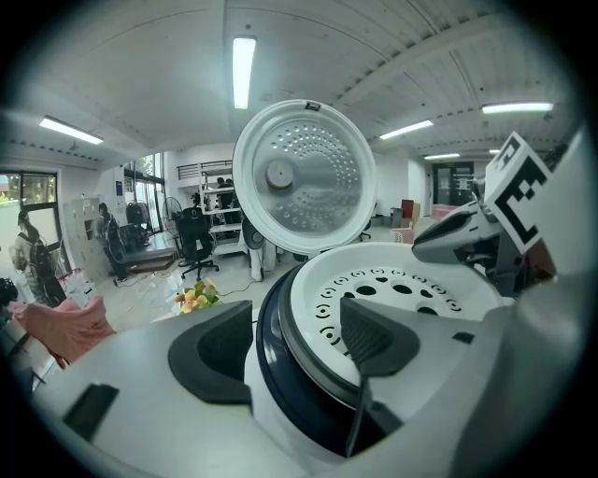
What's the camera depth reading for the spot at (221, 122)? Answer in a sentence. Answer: The camera is separated from the spot at (221, 122) by 2.173 m.
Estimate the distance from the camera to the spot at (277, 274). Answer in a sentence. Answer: From the viewpoint of this photo, the spot at (277, 274) is 2.143 m away.
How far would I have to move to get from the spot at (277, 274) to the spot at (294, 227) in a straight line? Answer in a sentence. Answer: The straight-line distance between the spot at (277, 274) and the spot at (294, 227) is 2.038 m.
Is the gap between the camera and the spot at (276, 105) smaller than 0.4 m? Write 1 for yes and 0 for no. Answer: 1
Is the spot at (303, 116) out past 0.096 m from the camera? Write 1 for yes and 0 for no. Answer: 1
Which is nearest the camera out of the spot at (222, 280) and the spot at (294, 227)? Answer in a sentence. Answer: Of the spot at (222, 280) and the spot at (294, 227), the shallower in depth is the spot at (294, 227).
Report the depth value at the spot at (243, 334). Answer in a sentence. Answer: The spot at (243, 334) lies at roughly 0.074 m from the camera.
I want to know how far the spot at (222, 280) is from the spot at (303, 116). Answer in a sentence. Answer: The real-world distance between the spot at (222, 280) and the spot at (303, 116) is approximately 2.314 m.
